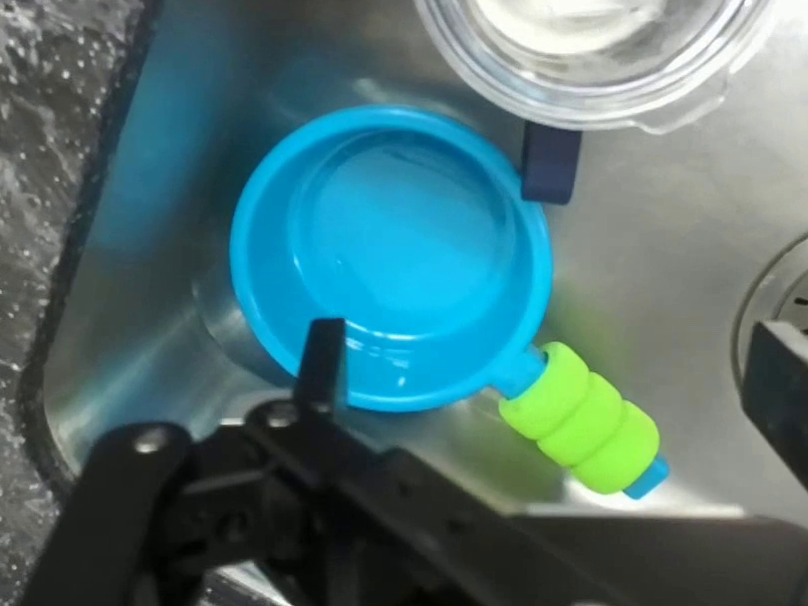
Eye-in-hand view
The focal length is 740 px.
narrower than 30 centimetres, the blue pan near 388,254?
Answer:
Yes
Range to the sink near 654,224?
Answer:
29.9 centimetres
